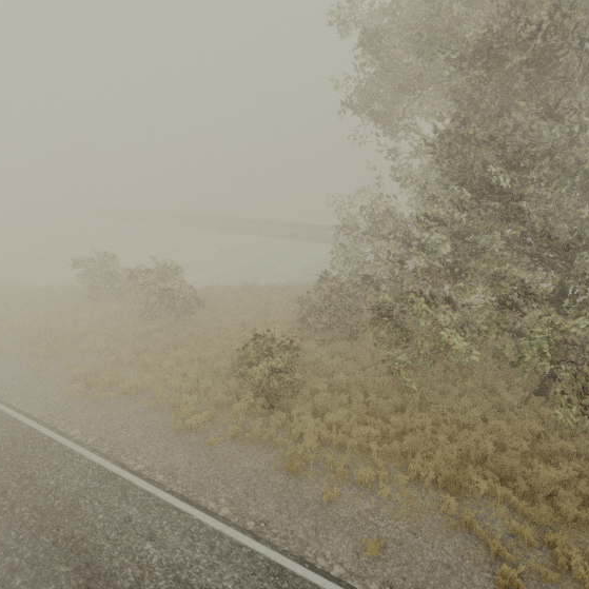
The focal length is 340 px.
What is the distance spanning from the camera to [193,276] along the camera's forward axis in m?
26.3

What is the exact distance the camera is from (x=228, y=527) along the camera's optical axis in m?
7.98

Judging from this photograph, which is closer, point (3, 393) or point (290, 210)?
point (3, 393)

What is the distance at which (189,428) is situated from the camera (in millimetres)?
11100

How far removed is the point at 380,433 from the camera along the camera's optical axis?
34.7 ft

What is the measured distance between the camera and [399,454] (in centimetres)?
994

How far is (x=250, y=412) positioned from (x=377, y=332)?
200 inches

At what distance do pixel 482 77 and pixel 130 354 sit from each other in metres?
15.9

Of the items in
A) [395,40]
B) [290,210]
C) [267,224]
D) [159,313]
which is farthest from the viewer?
[290,210]

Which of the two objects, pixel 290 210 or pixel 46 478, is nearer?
pixel 46 478

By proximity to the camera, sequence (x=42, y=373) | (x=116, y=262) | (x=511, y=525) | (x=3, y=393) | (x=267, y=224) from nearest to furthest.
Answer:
(x=511, y=525) < (x=3, y=393) < (x=42, y=373) < (x=116, y=262) < (x=267, y=224)

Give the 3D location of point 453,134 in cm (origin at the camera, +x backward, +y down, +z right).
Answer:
(-760, -372, 370)

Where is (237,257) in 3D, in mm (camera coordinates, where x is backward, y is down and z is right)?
(-31288, -3448, -5216)

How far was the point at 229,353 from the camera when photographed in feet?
48.8

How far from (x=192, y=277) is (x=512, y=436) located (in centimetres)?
2223

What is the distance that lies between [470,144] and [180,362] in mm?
13311

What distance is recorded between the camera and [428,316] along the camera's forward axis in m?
9.70

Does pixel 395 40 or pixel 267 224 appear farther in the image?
pixel 267 224

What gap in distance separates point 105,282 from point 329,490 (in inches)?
717

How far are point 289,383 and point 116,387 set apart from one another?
21.6ft

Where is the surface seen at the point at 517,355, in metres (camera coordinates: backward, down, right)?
(-9.89, 1.82, 6.69)

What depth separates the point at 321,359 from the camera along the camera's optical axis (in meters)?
14.4

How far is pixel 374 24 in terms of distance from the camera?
1162cm
